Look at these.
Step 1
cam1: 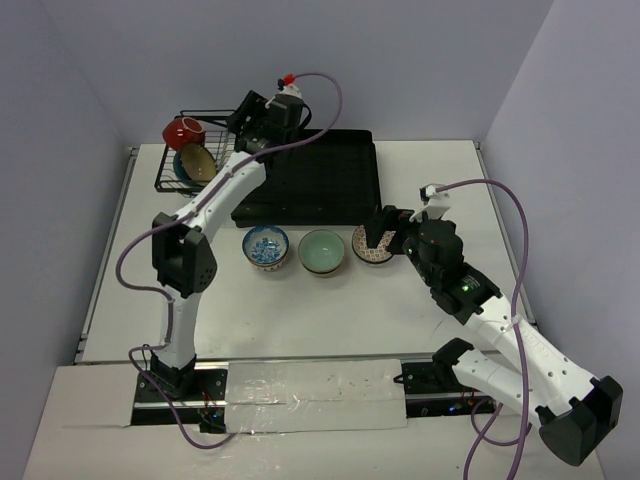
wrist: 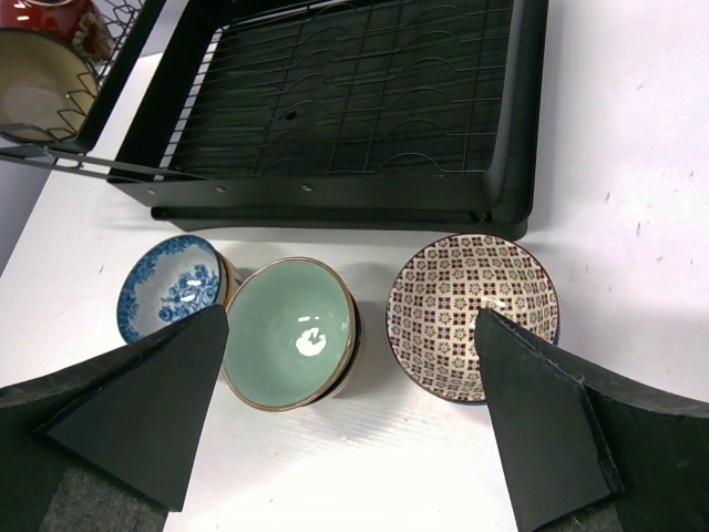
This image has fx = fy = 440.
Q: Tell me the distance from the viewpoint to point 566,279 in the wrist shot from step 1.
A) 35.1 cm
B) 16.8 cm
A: A
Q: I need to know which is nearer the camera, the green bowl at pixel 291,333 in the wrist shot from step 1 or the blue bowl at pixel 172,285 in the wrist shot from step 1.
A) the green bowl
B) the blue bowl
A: A
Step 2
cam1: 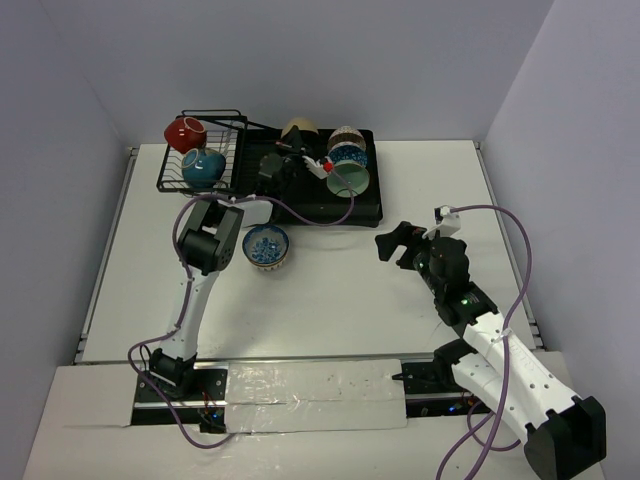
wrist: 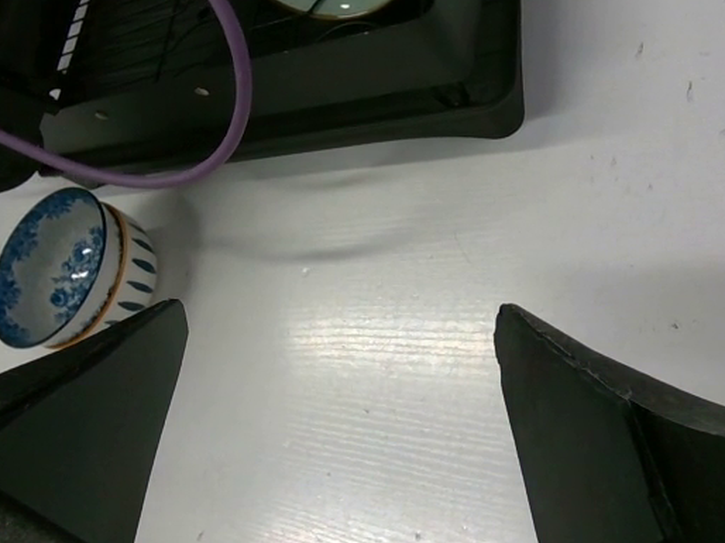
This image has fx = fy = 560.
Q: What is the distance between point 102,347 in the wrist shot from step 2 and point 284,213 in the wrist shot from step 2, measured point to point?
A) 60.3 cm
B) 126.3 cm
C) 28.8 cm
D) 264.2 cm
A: C
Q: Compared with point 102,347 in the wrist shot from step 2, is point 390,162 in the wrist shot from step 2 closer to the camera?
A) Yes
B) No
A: B
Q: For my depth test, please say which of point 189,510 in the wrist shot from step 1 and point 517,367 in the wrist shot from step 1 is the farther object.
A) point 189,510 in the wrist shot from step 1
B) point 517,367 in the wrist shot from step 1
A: A
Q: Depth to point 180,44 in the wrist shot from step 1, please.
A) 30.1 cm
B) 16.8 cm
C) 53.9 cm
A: C
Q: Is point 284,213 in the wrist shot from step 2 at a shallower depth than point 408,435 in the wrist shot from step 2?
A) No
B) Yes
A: A
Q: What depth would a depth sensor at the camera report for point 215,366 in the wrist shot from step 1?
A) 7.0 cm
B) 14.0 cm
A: B
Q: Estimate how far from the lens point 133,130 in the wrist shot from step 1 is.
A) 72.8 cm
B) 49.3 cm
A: B
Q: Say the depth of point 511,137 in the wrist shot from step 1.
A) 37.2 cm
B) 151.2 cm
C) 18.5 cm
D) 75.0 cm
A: A
